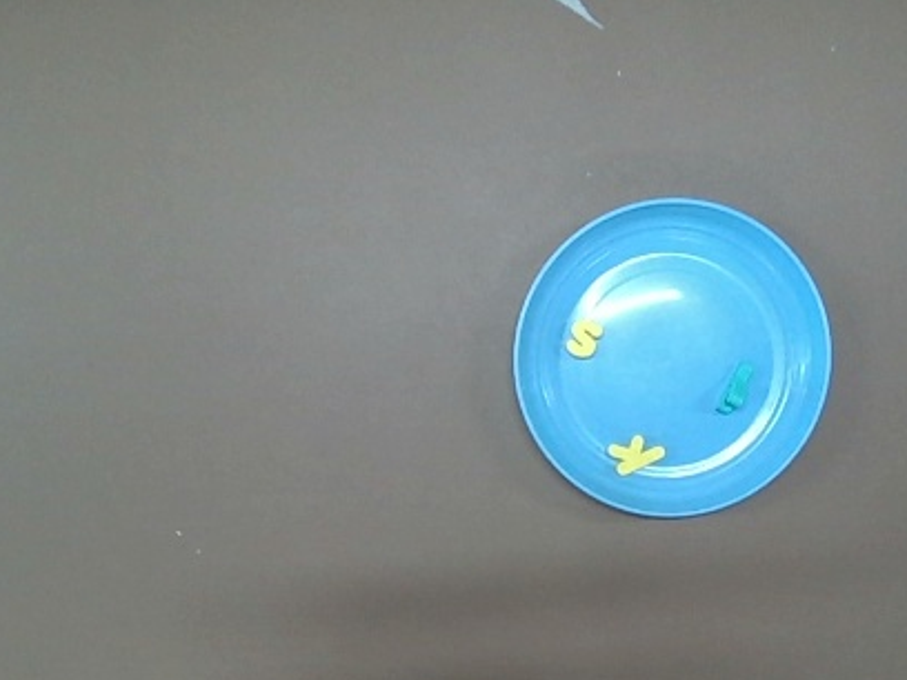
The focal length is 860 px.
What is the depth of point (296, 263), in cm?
55.7
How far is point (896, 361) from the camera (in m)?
0.558
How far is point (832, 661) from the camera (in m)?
0.578
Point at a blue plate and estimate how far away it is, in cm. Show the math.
Position in the image: (672, 361)
Edge pixels: (514, 358), (830, 358)
Size in the image = 830 − 514 = 316 px
True size ≈ 19.7 cm
Depth = focal length × true size / size in the image = 860 × 19.7 / 316 = 53.6 cm
